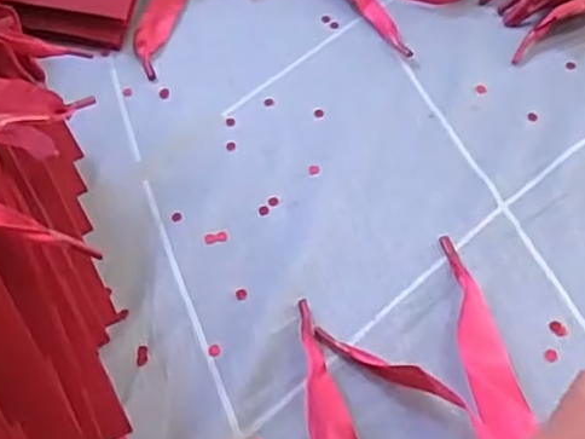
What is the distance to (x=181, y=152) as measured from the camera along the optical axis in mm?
378

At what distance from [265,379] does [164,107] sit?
175 mm

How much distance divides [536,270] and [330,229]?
9.8 cm

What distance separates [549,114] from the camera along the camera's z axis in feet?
1.223

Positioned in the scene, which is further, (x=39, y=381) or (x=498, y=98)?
(x=498, y=98)

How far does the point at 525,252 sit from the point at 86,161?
22.9 centimetres

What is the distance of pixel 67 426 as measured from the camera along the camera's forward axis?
0.863 feet

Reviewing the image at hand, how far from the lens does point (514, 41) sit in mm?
405

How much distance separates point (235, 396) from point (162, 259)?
0.080m

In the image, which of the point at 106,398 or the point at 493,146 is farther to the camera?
the point at 493,146

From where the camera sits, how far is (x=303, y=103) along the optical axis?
0.391m

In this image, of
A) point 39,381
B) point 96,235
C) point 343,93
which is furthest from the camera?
point 343,93

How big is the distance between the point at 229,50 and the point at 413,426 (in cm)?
24.5

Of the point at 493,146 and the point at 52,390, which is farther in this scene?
the point at 493,146

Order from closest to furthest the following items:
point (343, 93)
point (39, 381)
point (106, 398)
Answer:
point (39, 381)
point (106, 398)
point (343, 93)

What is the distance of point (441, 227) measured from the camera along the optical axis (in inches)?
13.28

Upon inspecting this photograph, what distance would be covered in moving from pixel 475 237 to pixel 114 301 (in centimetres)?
17.2

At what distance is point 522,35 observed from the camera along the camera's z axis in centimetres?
40.6

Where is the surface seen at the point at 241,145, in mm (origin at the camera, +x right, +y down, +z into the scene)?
(-27, -39, 378)

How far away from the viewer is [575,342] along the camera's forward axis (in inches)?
11.88

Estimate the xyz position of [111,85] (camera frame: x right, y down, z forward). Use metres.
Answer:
(-0.104, -0.077, 0.410)

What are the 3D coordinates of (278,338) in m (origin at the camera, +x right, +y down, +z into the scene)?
(-0.006, 0.053, 0.311)

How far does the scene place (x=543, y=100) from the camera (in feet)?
1.241
